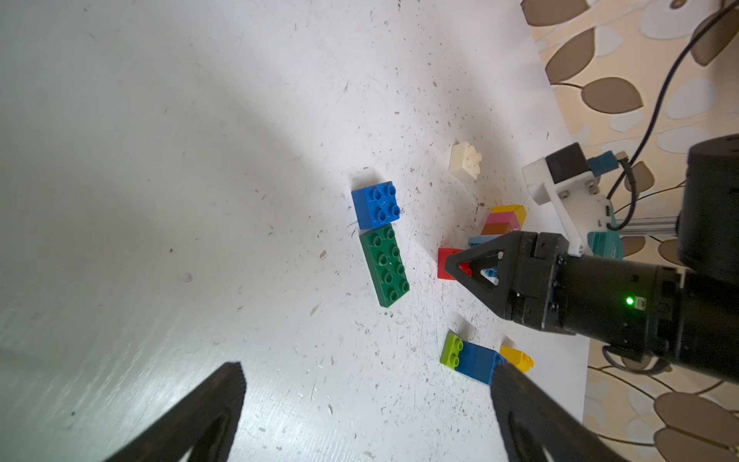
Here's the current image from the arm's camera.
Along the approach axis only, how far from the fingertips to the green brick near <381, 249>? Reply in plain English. The green brick near <381, 249> lies ahead of the gripper tips, along the gripper axis, by 129 mm.
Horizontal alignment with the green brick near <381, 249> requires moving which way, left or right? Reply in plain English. In the photo, the green brick near <381, 249> is found to the right of the gripper.
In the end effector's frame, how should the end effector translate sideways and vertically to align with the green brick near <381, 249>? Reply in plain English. In the gripper frame, pointing the fingers straight at the green brick near <381, 249> calls for a shift of 12 mm to the right and 25 mm down.
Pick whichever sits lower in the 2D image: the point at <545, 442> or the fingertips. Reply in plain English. The point at <545, 442> is lower in the 2D image.
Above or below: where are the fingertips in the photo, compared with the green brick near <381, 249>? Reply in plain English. In the photo, the fingertips are below the green brick near <381, 249>.
